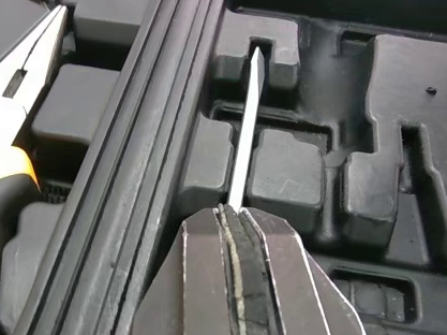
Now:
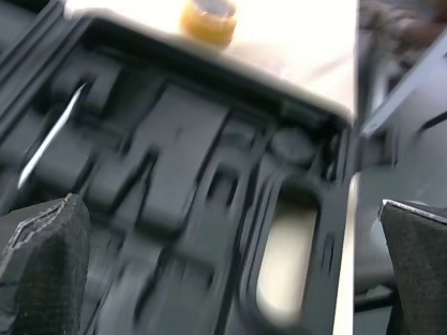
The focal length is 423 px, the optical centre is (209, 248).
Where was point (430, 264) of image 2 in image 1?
on the gripper
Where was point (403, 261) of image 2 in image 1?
on the gripper
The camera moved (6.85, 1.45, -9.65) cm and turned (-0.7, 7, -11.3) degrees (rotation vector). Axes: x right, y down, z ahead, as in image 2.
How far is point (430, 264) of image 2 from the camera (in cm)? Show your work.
Match in image 1: it moves with the camera, so can't triangulate
Depth by eye ≈ 8.0 cm
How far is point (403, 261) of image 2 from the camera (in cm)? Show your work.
Match in image 1: it moves with the camera, so can't triangulate
Depth by eye ≈ 9.1 cm
